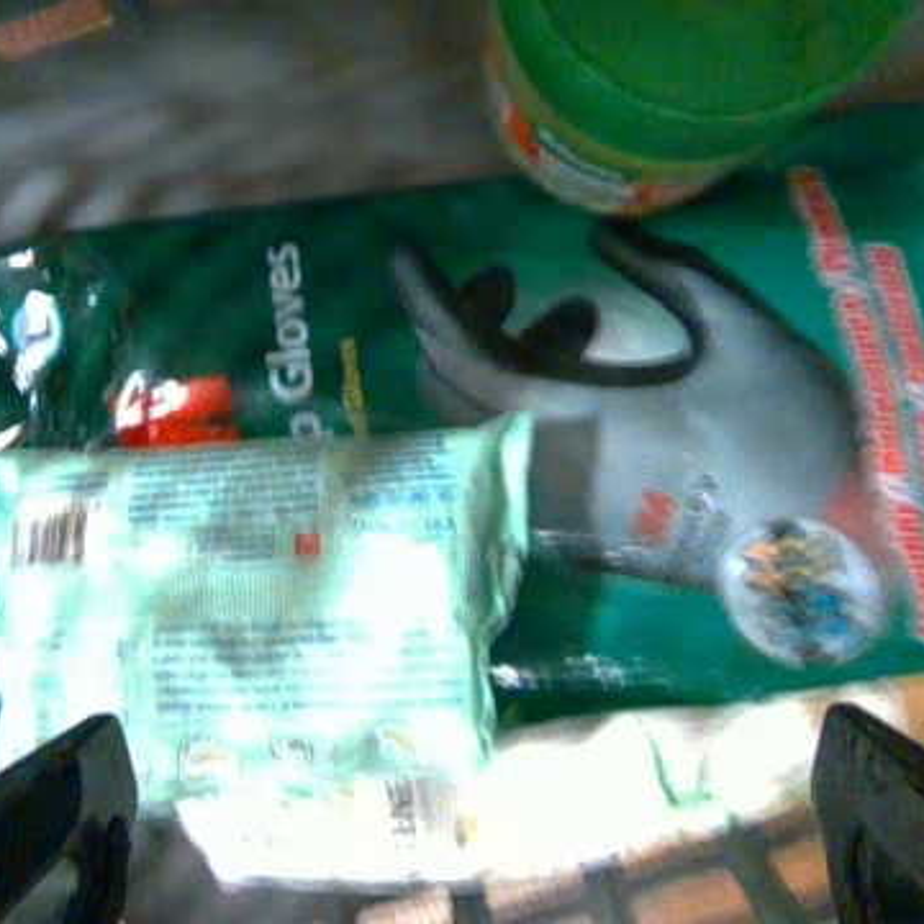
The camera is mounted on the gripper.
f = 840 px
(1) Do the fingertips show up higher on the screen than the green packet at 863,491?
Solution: No.
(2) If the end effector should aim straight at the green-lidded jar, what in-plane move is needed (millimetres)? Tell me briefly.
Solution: Approximately 26mm right and 68mm up.
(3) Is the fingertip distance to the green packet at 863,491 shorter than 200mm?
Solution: yes
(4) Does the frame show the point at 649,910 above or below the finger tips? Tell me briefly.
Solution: The point at 649,910 appears below the finger tips in the frame.
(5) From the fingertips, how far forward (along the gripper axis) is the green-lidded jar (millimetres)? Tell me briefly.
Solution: The green-lidded jar: 68mm.
